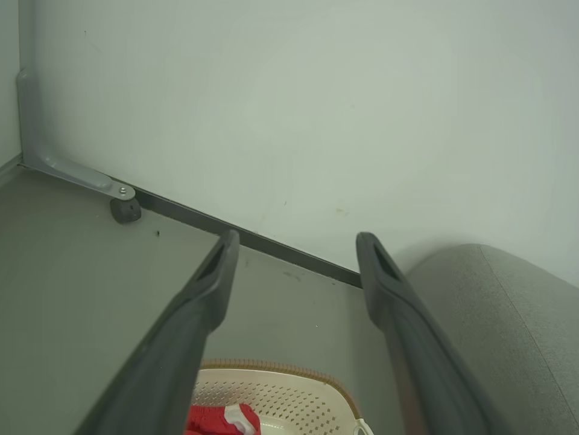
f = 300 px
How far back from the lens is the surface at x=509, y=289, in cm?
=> The camera is 52.5cm from the surface at x=509, y=289.
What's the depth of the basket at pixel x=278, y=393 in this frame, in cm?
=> Looks like 44.6cm.
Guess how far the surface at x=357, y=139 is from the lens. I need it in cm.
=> Around 56.1cm.
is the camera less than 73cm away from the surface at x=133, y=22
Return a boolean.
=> True
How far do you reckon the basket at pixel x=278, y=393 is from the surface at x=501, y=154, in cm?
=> I get 60.4cm.
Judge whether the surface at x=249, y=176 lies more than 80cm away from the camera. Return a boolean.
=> False
